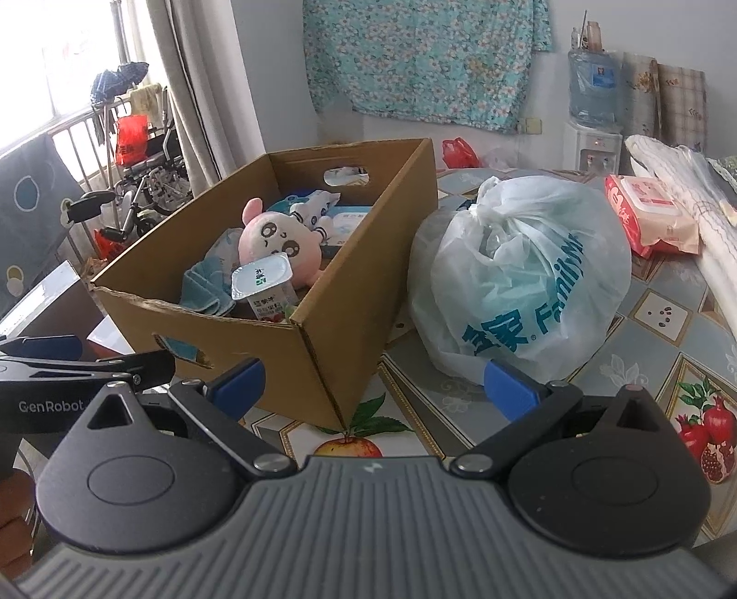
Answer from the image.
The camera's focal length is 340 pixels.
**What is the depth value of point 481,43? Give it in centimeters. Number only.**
142

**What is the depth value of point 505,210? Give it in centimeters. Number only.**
23

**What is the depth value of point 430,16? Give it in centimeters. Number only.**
141

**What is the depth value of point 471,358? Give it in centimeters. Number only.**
20

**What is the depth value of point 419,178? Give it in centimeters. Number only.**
33

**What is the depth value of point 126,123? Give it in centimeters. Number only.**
184

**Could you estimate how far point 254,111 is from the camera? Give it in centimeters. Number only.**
148

